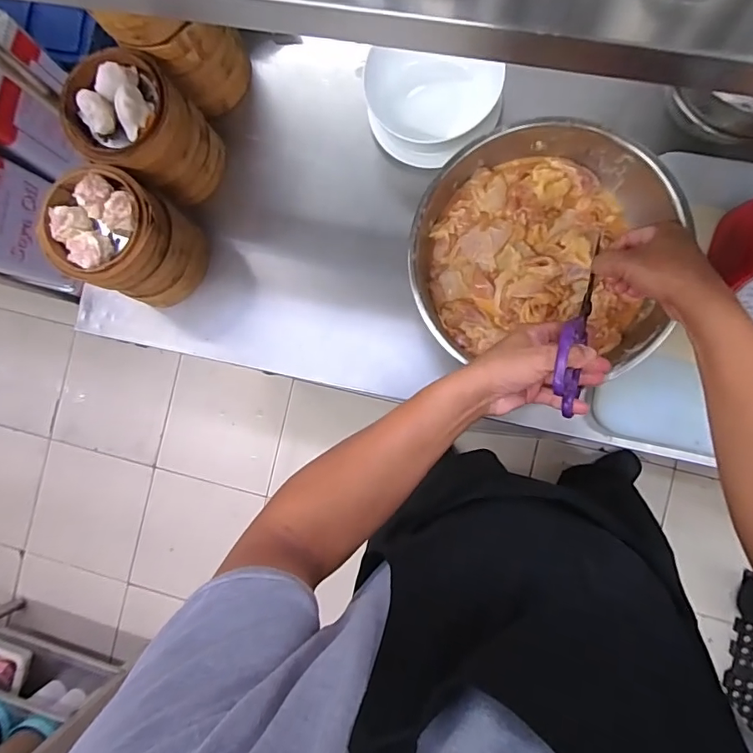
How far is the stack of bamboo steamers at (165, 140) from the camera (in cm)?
69.0
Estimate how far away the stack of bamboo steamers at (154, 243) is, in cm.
68.7
